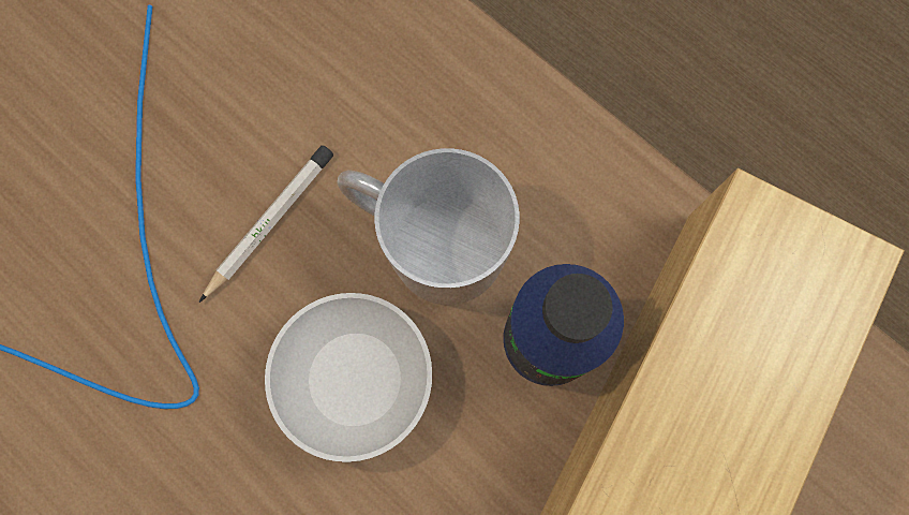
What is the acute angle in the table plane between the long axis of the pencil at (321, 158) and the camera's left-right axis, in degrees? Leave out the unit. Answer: 53
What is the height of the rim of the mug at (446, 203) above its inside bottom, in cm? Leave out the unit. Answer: 6.6
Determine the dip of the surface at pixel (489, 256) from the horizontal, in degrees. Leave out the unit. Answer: 0
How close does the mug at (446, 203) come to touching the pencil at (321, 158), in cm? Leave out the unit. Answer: 3.5
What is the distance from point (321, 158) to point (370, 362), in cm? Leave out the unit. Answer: 12.8
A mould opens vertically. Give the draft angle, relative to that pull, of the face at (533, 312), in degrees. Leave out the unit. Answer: 32
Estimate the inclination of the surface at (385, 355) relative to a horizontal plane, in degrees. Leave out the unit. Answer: 0
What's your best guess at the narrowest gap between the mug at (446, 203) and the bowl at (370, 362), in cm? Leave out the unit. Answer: 1.3
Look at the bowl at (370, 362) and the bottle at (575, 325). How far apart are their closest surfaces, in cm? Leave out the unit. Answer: 4.3
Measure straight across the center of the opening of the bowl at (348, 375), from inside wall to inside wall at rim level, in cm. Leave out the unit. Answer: 8.5
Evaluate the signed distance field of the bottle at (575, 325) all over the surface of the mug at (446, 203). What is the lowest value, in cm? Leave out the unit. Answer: 1.6
